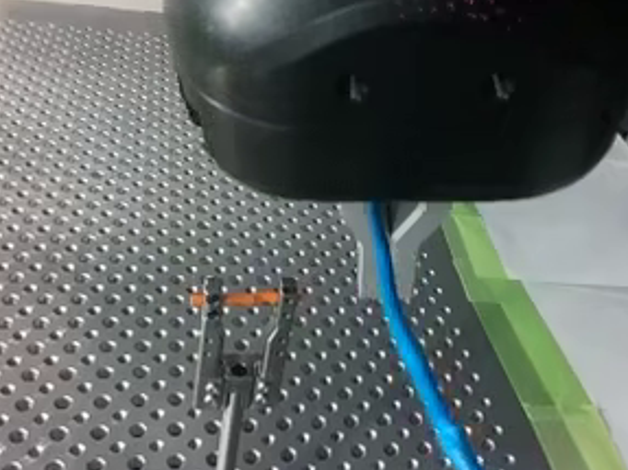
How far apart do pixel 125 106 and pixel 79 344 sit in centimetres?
29.4

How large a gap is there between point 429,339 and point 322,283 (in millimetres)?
88

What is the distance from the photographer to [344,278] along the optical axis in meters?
0.489

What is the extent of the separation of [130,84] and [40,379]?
36.4 centimetres

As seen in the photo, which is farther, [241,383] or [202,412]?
[202,412]

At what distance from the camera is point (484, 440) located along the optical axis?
0.395 metres

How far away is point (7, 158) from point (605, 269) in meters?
0.496

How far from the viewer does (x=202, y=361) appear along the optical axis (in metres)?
0.241

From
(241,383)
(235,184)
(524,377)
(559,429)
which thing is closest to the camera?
(241,383)

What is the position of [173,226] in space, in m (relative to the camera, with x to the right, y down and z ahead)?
(-0.106, -0.007, 0.507)

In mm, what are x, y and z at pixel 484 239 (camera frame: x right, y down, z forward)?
(144, 4, 555)

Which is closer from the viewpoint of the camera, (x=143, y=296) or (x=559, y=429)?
(x=559, y=429)

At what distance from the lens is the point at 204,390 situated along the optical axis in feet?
0.822

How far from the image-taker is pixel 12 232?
0.470m

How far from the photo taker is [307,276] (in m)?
0.483

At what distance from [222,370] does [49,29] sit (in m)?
0.598

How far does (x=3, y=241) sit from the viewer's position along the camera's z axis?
0.462m

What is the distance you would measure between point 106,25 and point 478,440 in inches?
23.89

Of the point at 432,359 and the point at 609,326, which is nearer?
the point at 432,359

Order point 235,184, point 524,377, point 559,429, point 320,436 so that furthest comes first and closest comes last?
point 235,184, point 524,377, point 559,429, point 320,436

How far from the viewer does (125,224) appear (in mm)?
497

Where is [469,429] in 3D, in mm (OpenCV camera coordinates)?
(95, 119, 400)

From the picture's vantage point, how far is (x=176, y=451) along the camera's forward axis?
1.173 feet
